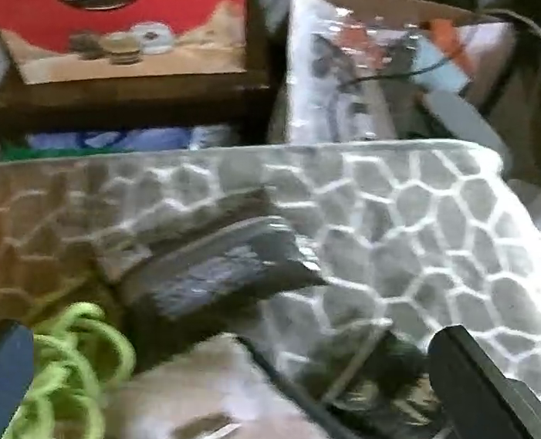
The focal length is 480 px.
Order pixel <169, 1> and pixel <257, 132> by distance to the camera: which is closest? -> pixel <169, 1>
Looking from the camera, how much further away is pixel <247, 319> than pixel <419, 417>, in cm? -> around 5.6 centimeters
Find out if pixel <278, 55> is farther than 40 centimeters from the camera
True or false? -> true
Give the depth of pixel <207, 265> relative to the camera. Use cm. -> around 22.4 centimeters
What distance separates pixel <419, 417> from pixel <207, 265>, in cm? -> around 12.4 centimeters
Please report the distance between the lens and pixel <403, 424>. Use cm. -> around 19.8 centimeters
